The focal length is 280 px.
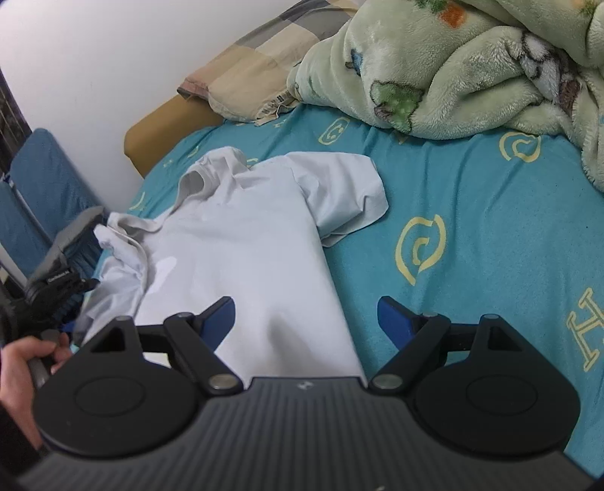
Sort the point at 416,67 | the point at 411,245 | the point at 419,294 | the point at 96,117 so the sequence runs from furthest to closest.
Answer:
the point at 96,117 > the point at 416,67 > the point at 411,245 > the point at 419,294

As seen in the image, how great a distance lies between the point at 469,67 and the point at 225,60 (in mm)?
770

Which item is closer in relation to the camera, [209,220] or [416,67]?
[416,67]

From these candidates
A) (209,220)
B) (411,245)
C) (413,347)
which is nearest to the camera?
(413,347)

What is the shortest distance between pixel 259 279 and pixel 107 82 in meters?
1.173

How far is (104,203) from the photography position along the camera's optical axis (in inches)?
42.65

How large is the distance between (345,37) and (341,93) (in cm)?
9.7

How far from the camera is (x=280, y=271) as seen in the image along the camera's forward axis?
21.7cm

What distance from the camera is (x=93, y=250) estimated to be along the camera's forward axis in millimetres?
876

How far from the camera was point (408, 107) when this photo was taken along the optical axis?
30.8 cm

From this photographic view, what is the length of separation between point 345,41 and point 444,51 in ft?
0.561

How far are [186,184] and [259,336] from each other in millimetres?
334

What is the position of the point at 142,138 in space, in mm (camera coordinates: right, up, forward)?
(-609, 356, 866)

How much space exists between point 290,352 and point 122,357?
4.96 inches

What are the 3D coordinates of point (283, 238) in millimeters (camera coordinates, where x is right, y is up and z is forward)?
(-21, -4, 239)

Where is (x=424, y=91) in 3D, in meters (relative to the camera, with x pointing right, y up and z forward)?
(0.148, 0.181, 0.300)

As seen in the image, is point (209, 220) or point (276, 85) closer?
point (209, 220)

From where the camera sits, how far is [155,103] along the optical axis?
922mm

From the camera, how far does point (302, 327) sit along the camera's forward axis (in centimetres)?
17.7

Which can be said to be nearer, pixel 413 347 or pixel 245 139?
pixel 413 347

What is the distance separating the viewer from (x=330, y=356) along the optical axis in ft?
0.515

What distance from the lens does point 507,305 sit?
15.8 cm

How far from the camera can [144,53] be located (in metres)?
0.793
